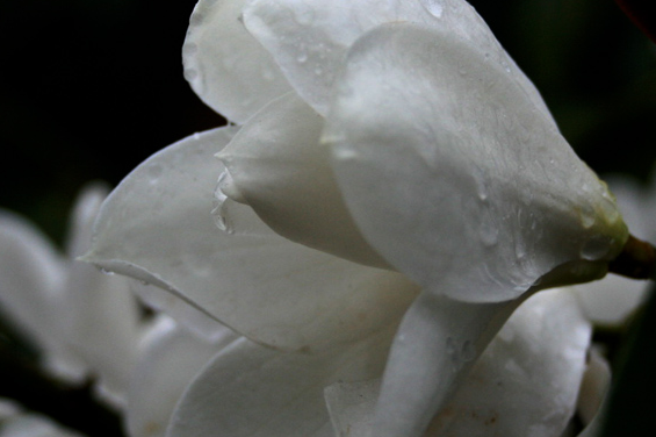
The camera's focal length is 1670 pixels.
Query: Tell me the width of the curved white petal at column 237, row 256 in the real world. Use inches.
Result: 0.6 inches.
